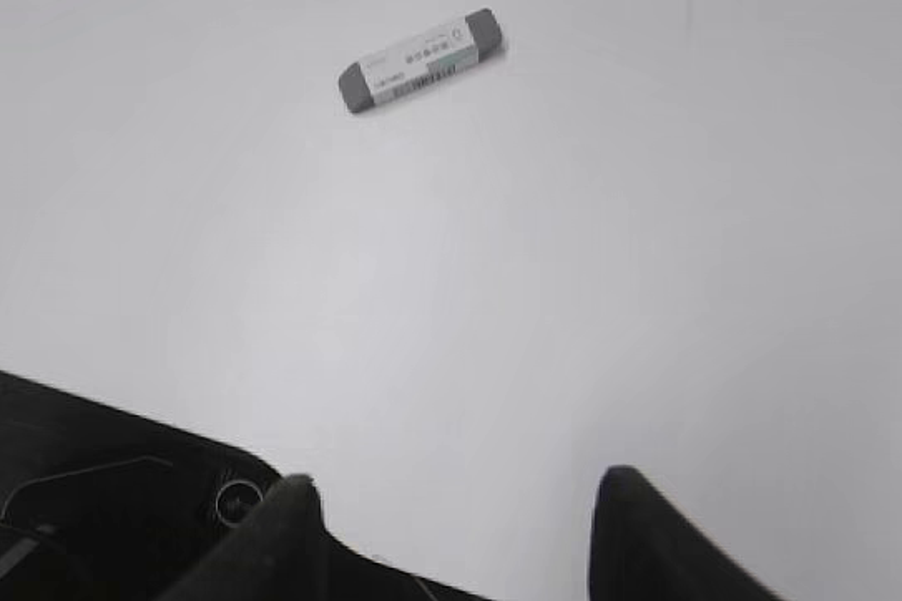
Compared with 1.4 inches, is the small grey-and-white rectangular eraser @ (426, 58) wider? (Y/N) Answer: N
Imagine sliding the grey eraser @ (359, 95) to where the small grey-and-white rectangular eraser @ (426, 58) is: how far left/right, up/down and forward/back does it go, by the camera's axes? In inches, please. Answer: 1.0 to the right / 0.5 up / 0.1 back
